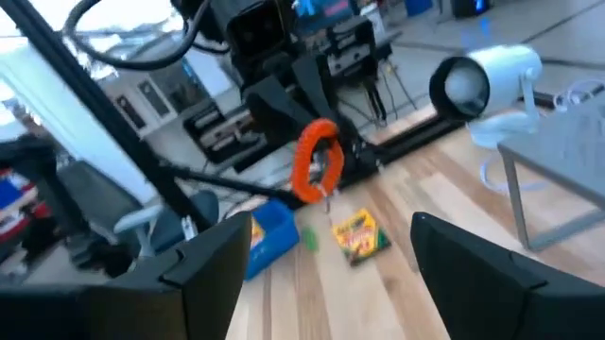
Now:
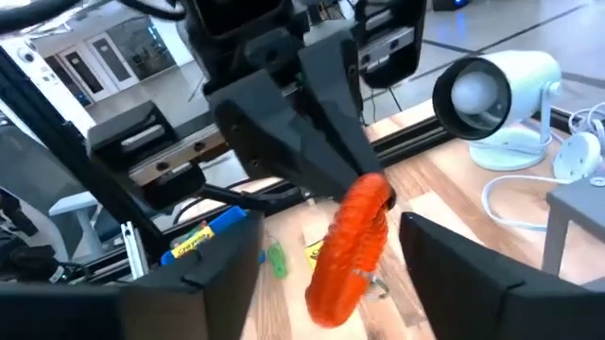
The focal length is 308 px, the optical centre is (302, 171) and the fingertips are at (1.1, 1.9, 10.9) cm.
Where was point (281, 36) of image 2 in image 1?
[283, 56]
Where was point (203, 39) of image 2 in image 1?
[240, 60]
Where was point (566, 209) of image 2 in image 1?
[509, 152]
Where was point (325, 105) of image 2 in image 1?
[307, 92]
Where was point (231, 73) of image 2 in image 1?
[255, 78]
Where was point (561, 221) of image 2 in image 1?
[510, 164]
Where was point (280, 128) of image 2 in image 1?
[281, 106]
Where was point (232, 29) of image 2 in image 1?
[256, 54]
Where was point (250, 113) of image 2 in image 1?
[265, 99]
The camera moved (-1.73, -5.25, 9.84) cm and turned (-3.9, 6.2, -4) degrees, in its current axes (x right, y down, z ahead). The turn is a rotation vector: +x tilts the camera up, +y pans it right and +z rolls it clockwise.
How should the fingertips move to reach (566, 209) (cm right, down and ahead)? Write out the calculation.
Match in image 1: (509, 152)
Lens distortion: small
With the camera's turn undone = (509, 152) rotated by (3.9, -6.2, 4) degrees = (466, 145)
Disparity in x = 466 − 566 = -100 px
Pixels from centre = 466 − 302 = 164 px
Depth = (focal length × move right − pixels from centre × move ahead) / disparity = (308 × (-1.73) − 164 × 9.84) / (-100) = (-532.84 − 1613.76) / (-100) = -2146.6 / (-100) = 21.5 cm
Right of the camera ≈ 18.7 cm
Down from the camera ≈ 2.7 cm
Offset = (right, down, depth) − fingertips = (18.7, 2.7, 21.5) − (1.1, 1.9, 10.9) = (17.6, 0.8, 10.6) cm
Would the fingertips close on that exact spot? no
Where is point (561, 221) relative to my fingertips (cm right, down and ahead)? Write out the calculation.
Match in image 1: (510, 164)
Lens distortion: small
With the camera's turn undone = (510, 164) rotated by (3.9, -6.2, 4) degrees = (466, 157)
Disparity in x = 466 − 561 = -95 px
Pixels from centre = 466 − 302 = 164 px
Depth = (focal length × move right − pixels from centre × move ahead) / disparity = (308 × (-1.73) − 164 × 9.84) / (-95) = (-532.84 − 1613.76) / (-95) = -2146.6 / (-95) = 22.6 cm
Right of the camera ≈ 19.3 cm
Down from the camera ≈ 3.7 cm
Offset = (right, down, depth) − fingertips = (19.3, 3.7, 22.6) − (1.1, 1.9, 10.9) = (18.2, 1.8, 11.7) cm
Would the fingertips close on that exact spot? no
